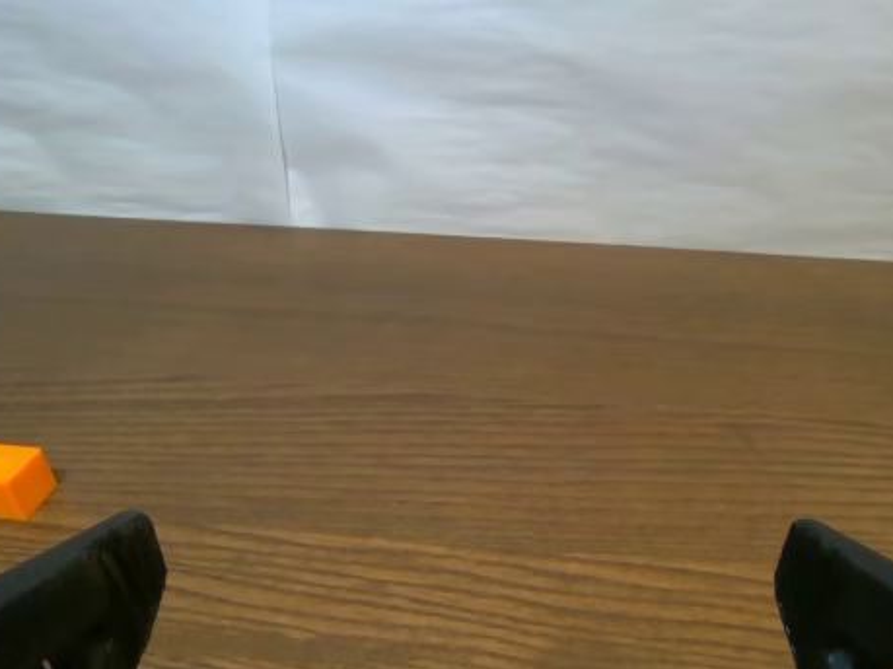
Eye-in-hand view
If I wanted my jaws lined up with the orange cube at (6, 483), how far would I slide sideways?
[A] 22.9cm left [B] 22.9cm right
Answer: [A]
How much farther forward along the approach axis is the orange cube at (6, 483) than the fingertips?
[A] 23.8cm [B] 16.5cm
Answer: [B]
